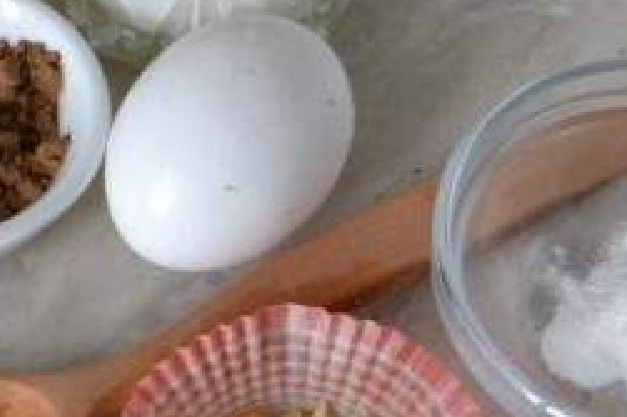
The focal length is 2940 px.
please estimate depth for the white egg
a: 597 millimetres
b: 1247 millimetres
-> a
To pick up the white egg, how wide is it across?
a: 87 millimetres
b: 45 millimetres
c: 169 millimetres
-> b
